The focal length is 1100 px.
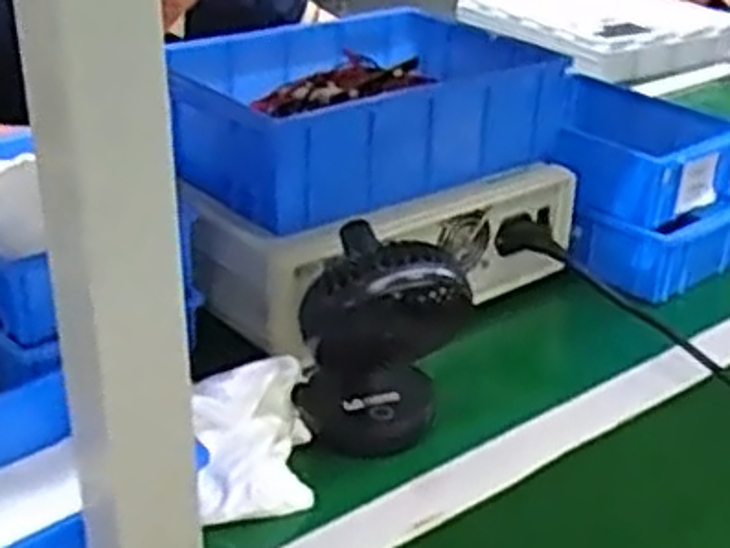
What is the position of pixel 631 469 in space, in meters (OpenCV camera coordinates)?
(0.161, 0.118, 0.657)

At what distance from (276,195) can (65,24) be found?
13.97 inches

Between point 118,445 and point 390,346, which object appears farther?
point 390,346

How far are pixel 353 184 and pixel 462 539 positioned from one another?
268 millimetres

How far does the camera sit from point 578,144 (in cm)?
86.9

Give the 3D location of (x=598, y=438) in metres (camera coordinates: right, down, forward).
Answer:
(0.147, 0.104, 0.687)

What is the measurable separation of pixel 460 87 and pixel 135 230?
16.09 inches

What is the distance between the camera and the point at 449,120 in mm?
793

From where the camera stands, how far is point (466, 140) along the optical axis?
32.09 inches

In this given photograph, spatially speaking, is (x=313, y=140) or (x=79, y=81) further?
(x=313, y=140)

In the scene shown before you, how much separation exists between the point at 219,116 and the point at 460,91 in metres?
0.173

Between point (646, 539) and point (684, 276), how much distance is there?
1.055 ft

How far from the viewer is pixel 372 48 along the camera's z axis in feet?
3.100

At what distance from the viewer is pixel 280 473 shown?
2.067 feet

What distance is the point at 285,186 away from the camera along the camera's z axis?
0.731m

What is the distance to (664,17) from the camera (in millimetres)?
1517

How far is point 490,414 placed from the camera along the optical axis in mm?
841

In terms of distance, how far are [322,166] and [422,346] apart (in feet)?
0.471

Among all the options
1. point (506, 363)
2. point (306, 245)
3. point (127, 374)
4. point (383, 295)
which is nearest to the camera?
point (127, 374)

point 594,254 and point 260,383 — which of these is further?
point 594,254

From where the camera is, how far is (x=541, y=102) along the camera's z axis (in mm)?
849

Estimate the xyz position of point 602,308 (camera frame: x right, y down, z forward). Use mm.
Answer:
(194, 28, 890)

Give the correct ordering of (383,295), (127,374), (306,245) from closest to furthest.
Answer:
(127,374), (383,295), (306,245)
